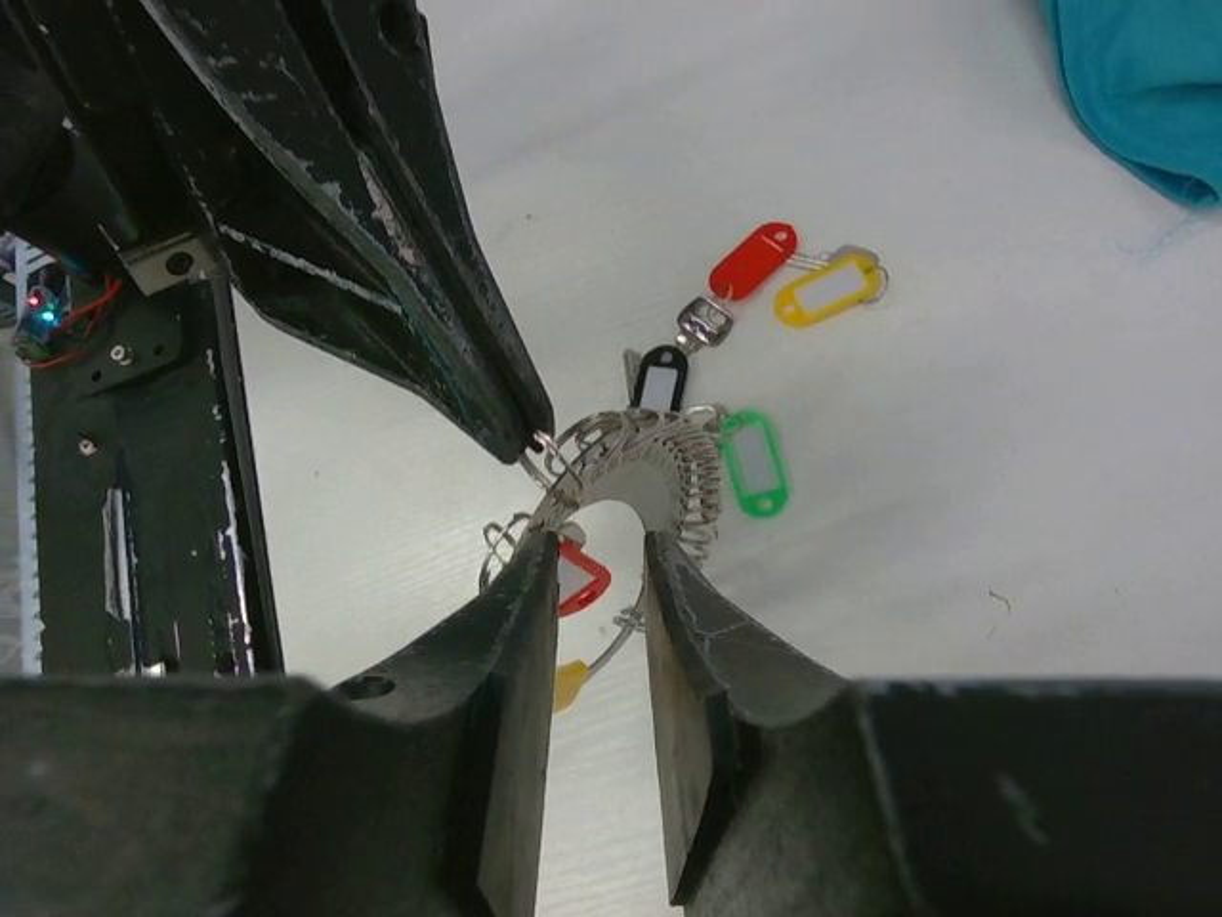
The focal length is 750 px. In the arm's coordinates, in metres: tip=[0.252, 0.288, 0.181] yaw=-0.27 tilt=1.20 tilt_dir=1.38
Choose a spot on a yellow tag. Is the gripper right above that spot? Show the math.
Yellow tag: pixel (829, 291)
Going straight down, the gripper lands at: (687, 622)
Gap right in the image ≈ 0.070 m
Gap up in the image ≈ 0.146 m
Image right, in the arm's axes = (cos(yaw), sin(yaw)) = (cos(-0.27), sin(-0.27)) = (0.964, -0.267)
Image up, in the arm's axes = (-sin(yaw), cos(yaw)) = (0.267, 0.964)
Move = gap right × image right + gap up × image up = 0.070 × (0.964, -0.267) + 0.146 × (0.267, 0.964) = (0.106, 0.122) m
New position = tip + move = (0.252, 0.288) + (0.106, 0.122) = (0.358, 0.410) m
Length of the move = √(0.106² + 0.122²) = 0.162 m
Lined up (within 0.02 m)? 0.162 ≥ 0.02, so no
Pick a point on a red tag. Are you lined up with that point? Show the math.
Red tag: pixel (766, 249)
Going straight down, the gripper lands at: (687, 622)
Gap right in the image ≈ 0.043 m
Gap up in the image ≈ 0.171 m
Image right, in the arm's axes = (cos(yaw), sin(yaw)) = (cos(-0.27), sin(-0.27)) = (0.964, -0.267)
Image up, in the arm's axes = (-sin(yaw), cos(yaw)) = (0.267, 0.964)
Move = gap right × image right + gap up × image up = 0.043 × (0.964, -0.267) + 0.171 × (0.267, 0.964) = (0.087, 0.153) m
New position = tip + move = (0.252, 0.288) + (0.087, 0.153) = (0.339, 0.441) m
Length of the move = √(0.087² + 0.153²) = 0.176 m
Lined up (within 0.02 m)? 0.176 ≥ 0.02, so no
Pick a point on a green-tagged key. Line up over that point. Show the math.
Green-tagged key: pixel (749, 438)
Going straight down, the gripper lands at: (687, 622)
Gap right in the image ≈ 0.029 m
Gap up in the image ≈ 0.079 m
Image right, in the arm's axes = (cos(yaw), sin(yaw)) = (cos(-0.27), sin(-0.27)) = (0.964, -0.267)
Image up, in the arm's axes = (-sin(yaw), cos(yaw)) = (0.267, 0.964)
Move = gap right × image right + gap up × image up = 0.029 × (0.964, -0.267) + 0.079 × (0.267, 0.964) = (0.049, 0.068) m
New position = tip + move = (0.252, 0.288) + (0.049, 0.068) = (0.301, 0.356) m
Length of the move = √(0.049² + 0.068²) = 0.084 m
Lined up before moving (within 0.02 m)? 0.084 ≥ 0.02, so no
